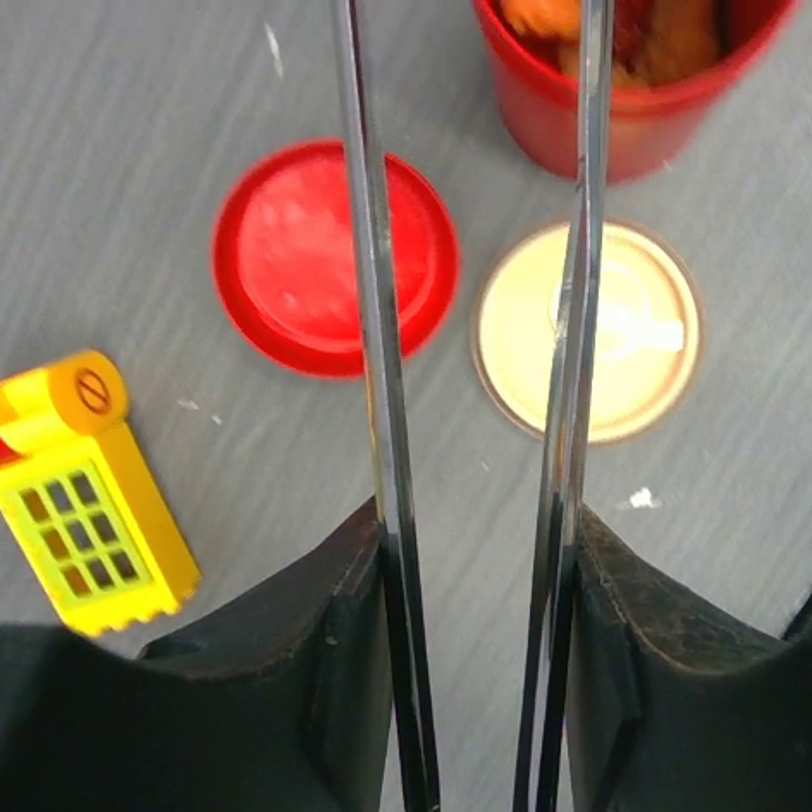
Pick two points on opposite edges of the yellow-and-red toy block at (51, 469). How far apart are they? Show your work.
True size ≈ 13.8 cm
Opposite edges: (15, 376), (115, 629)
Apparent size = sqrt((115 - 15)^2 + (629 - 376)^2) = 272 px
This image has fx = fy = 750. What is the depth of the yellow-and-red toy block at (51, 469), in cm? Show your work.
Distance = focal length * true size / apparent size = 750 * 13.8 / 272 = 38.1 cm
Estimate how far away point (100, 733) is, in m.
0.038
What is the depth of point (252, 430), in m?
0.399
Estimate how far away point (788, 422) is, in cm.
37.5
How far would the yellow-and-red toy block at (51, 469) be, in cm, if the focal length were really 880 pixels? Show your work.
Distance = focal length * true size / apparent size = 880 * 13.8 / 272 = 44.6 cm
